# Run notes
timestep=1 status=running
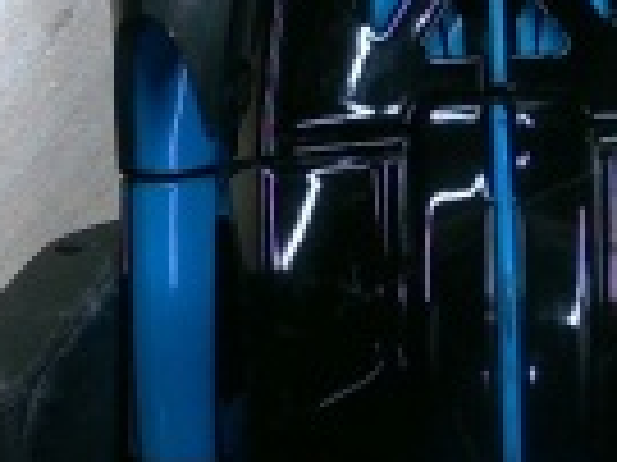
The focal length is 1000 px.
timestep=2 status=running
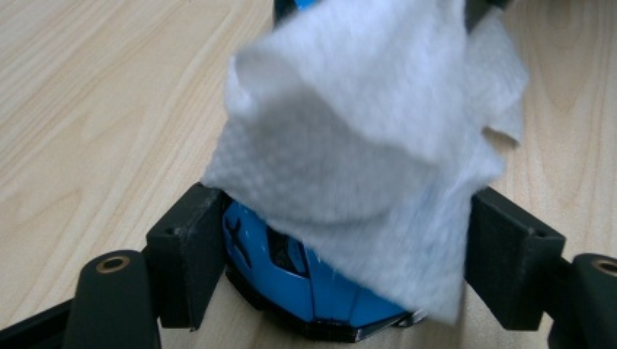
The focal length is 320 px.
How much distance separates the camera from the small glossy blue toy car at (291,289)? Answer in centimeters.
approx. 7.5 centimetres

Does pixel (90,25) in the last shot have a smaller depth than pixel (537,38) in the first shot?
no

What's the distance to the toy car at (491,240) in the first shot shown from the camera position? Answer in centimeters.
approx. 7.2 centimetres

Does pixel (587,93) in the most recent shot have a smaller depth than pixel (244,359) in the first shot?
no

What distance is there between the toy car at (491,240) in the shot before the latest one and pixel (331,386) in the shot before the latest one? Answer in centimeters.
approx. 1.6 centimetres

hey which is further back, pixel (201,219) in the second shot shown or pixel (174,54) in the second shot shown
pixel (174,54) in the second shot shown

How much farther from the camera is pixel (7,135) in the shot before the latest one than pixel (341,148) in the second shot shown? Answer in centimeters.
5.0 centimetres

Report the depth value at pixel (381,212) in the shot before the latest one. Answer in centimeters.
approx. 7.4 centimetres

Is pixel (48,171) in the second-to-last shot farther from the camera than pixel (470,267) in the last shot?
yes

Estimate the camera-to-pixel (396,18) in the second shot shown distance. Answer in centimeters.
approx. 6.0 centimetres

